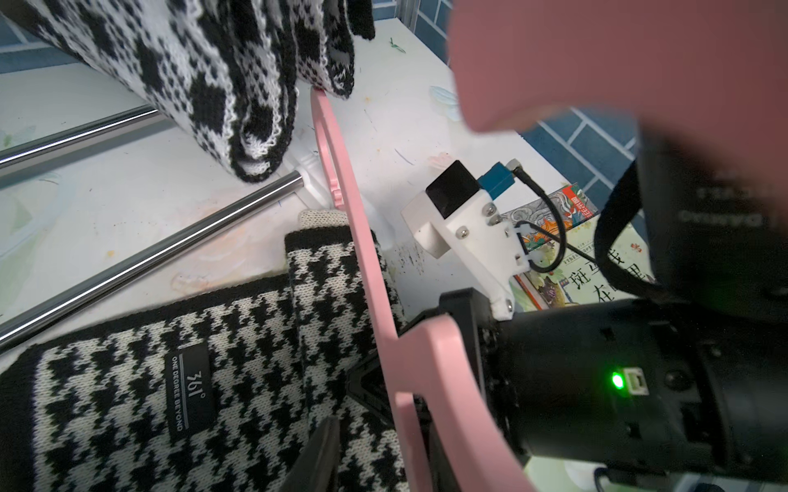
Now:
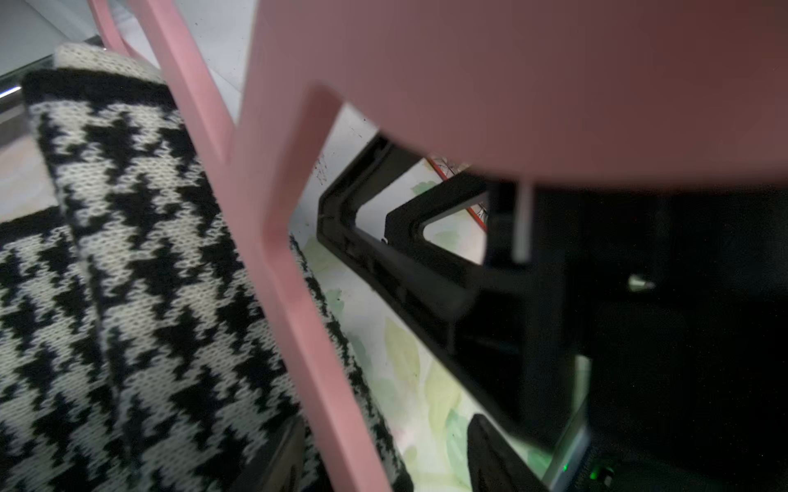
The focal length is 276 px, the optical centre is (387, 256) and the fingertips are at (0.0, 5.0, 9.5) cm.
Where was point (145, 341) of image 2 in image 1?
[322, 387]
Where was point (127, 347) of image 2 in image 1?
[313, 389]
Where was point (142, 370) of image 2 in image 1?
[318, 404]
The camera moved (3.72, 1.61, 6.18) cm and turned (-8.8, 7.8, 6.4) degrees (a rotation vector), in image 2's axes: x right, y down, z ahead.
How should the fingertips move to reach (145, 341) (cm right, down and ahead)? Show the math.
Match in image 1: (322, 387)
Lens distortion: small
Without the rotation = (322, 387) rotated by (8.8, -7.8, -6.4) degrees = (299, 350)
Disparity in x = 299 - 145 = 154 px
Pixels from centre = 299 - 387 = -88 px
Depth = (focal length · move right - pixels from centre · move ahead) / disparity = (276 · 3.72 - (-88) · 6.18) / 154 = (1026.72 - (-543.84)) / 154 = 1570.56 / 154 = 10.2 cm
Right of the camera ≈ -8.9 cm
Down from the camera ≈ 2.9 cm
From the fingertips = (right, down, depth) - fingertips = (-8.9, 2.9, 10.2) - (0.0, 5.0, 9.5) = (-8.9, -2.1, 0.7) cm
Would the fingertips close on that exact spot? no
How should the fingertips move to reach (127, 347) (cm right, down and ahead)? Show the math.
Match in image 1: (313, 389)
Lens distortion: small
Without the rotation = (313, 389) rotated by (8.8, -7.8, -6.4) degrees = (290, 353)
Disparity in x = 290 - 127 = 163 px
Pixels from centre = 290 - 387 = -97 px
Depth = (focal length · move right - pixels from centre · move ahead) / disparity = (276 · 3.72 - (-97) · 6.18) / 163 = (1026.72 - (-599.46)) / 163 = 1626.18 / 163 = 10.0 cm
Right of the camera ≈ -9.4 cm
Down from the camera ≈ 3.1 cm
From the fingertips = (right, down, depth) - fingertips = (-9.4, 3.1, 10.0) - (0.0, 5.0, 9.5) = (-9.4, -1.9, 0.5) cm
Would the fingertips close on that exact spot? no
